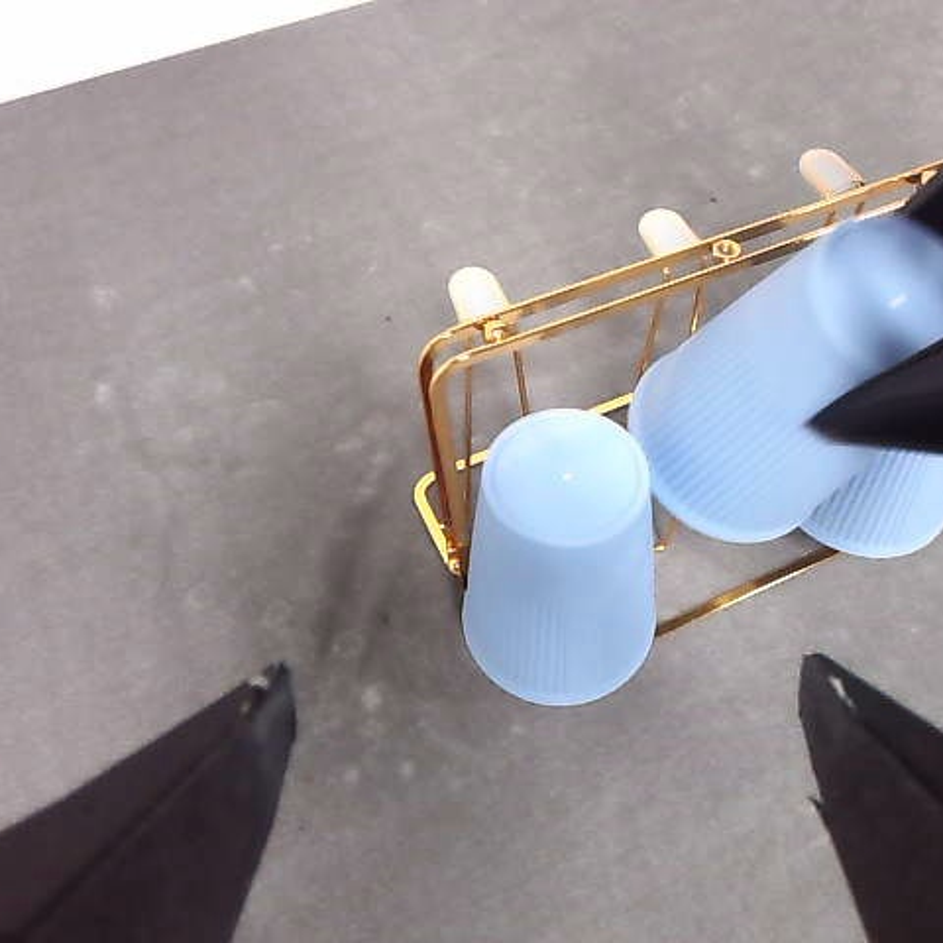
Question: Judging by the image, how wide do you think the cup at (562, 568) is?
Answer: 6.4 centimeters

